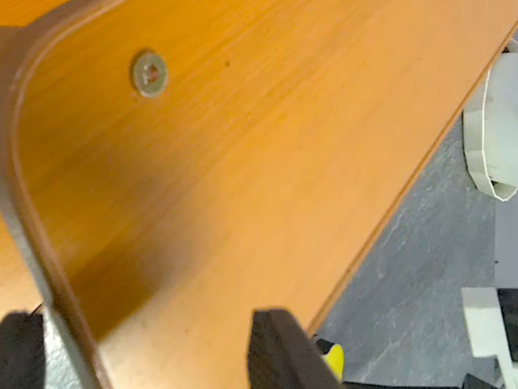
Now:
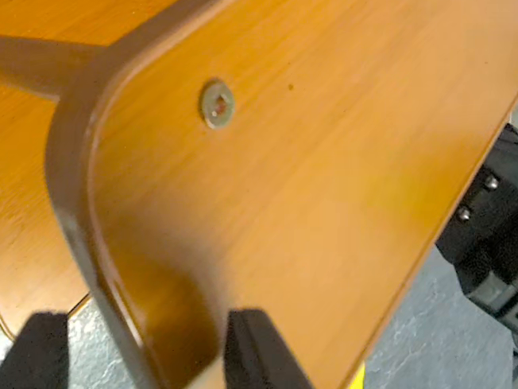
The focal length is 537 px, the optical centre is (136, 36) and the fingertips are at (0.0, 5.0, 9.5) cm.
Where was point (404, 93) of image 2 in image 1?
[346, 82]
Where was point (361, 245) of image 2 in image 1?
[305, 223]
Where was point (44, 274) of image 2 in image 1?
[6, 274]
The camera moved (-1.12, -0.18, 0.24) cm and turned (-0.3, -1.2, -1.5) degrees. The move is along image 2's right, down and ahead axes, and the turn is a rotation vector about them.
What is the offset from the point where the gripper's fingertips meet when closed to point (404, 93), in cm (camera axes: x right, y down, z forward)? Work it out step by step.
Same point in image 1: (346, 82)
Lens distortion: small
Corrected for the turn = (346, 82) rotated by (0.3, 1.2, 1.5) degrees = (358, 85)
Disparity in x = 358 - 404 = -46 px
Pixels from centre = 358 - 136 = 222 px
Depth = (focal length × move right - pixels from centre × move ahead) / disparity = (537 × (-1.12) - 222 × 0.24) / (-46) = (-601.44 - 53.28) / (-46) = -654.72 / (-46) = 14.2 cm
Right of the camera = (x - centre x) × depth / focal length = (404 - 136) × 14.2 / 537 = 7.1 cm
Down from the camera = (y - centre y) × depth / focal length = (93 - 36) × 14.2 / 537 = 1.5 cm
Offset = (right, down, depth) - fingertips = (7.1, 1.5, 14.2) - (0.0, 5.0, 9.5) = (7.1, -3.5, 4.7) cm
Between the fingers? no
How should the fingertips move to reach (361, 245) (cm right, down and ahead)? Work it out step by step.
Same point in image 1: (305, 223)
Lens distortion: small
Corrected for the turn = (305, 223) rotated by (0.3, 1.2, 1.5) degrees = (312, 226)
Disparity in x = 312 - 361 = -49 px
Pixels from centre = 312 - 136 = 176 px
Depth = (focal length × move right - pixels from centre × move ahead) / disparity = (537 × (-1.12) - 176 × 0.24) / (-49) = (-601.44 - 42.24) / (-49) = -643.68 / (-49) = 13.1 cm
Right of the camera ≈ 5.5 cm
Down from the camera ≈ 4.8 cm
Offset = (right, down, depth) - fingertips = (5.5, 4.8, 13.1) - (0.0, 5.0, 9.5) = (5.5, -0.2, 3.6) cm
Between the fingers? no
